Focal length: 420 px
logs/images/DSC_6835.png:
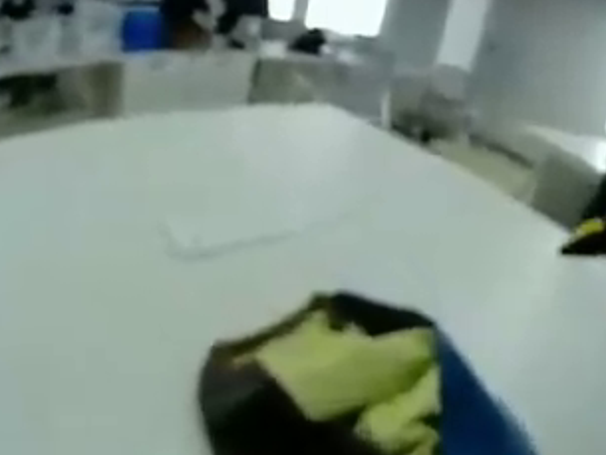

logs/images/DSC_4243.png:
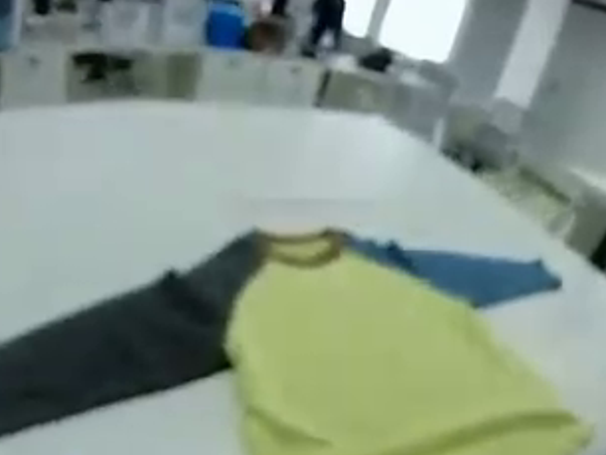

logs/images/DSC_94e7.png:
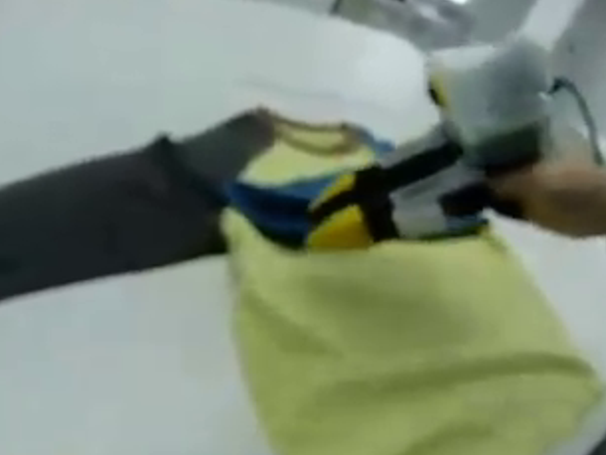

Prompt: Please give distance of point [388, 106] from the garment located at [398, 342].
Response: About 50 cm.

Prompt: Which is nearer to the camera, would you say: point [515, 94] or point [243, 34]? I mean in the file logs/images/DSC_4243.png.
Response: Point [243, 34].

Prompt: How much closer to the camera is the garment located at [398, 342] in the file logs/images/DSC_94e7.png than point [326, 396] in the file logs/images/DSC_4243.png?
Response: 6 cm.

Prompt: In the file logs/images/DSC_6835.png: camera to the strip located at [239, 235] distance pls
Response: About 53 cm.

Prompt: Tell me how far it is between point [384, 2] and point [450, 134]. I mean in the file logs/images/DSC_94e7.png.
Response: About 274 cm.

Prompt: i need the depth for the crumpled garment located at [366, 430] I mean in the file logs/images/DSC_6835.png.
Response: About 25 cm.

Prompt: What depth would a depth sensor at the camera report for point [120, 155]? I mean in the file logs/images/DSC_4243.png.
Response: About 72 cm.

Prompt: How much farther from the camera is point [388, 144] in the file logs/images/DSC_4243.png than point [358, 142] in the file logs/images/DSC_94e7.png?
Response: 65 cm.

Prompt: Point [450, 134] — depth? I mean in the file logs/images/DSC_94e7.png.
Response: About 28 cm.

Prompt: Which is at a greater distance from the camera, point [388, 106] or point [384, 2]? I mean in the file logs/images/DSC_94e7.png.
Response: Point [384, 2].

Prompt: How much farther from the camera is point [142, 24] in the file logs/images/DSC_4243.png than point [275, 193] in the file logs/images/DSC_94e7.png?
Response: 171 cm.

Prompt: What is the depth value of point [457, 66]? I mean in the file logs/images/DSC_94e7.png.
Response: About 23 cm.

